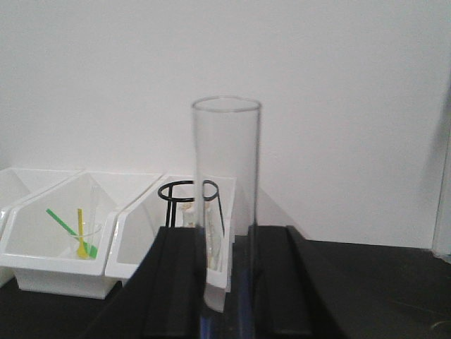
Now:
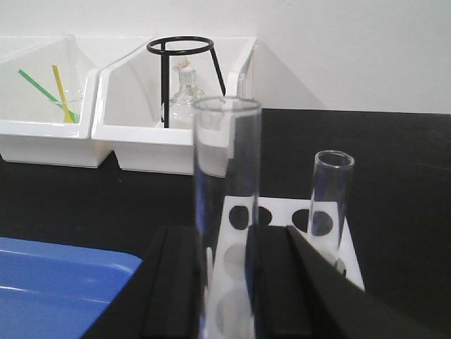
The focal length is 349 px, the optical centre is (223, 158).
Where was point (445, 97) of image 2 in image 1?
[414, 233]
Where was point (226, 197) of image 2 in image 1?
out of view
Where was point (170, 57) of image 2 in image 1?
[177, 203]
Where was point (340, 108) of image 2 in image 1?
[323, 239]
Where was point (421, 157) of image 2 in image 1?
[394, 294]
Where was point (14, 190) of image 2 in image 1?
[29, 321]
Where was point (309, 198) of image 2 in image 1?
hidden
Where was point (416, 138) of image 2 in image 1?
[391, 273]
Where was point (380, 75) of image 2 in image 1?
[356, 213]
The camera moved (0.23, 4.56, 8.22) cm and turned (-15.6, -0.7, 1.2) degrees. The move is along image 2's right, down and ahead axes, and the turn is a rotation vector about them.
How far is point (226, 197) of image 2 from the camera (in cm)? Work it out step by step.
In image 1: out of view, so can't triangulate
Estimated depth: about 9.8 cm
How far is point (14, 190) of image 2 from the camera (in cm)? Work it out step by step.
In image 1: (29, 321)
Lens distortion: small
Without the rotation = (29, 321) rotated by (15.6, 0.7, -1.2) degrees = (52, 219)
Disparity in x = 52 - 14 = 38 px
Pixels from centre = 52 - 223 = -171 px
Depth = (focal length * move right - pixels from centre * move ahead) / disparity = (349 * 0.23 - (-171) * 8.22) / 38 = (80.27 - (-1405.62)) / 38 = 1485.89 / 38 = 39.1 cm
